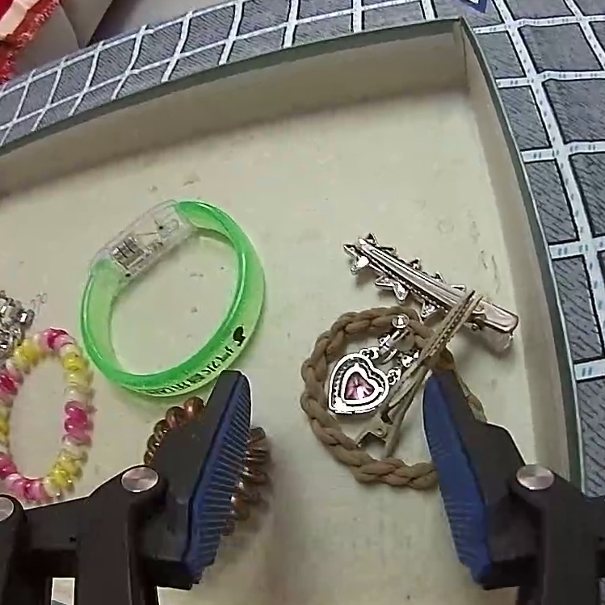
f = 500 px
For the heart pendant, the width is 0.018 m.
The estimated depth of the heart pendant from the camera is 0.146 m.
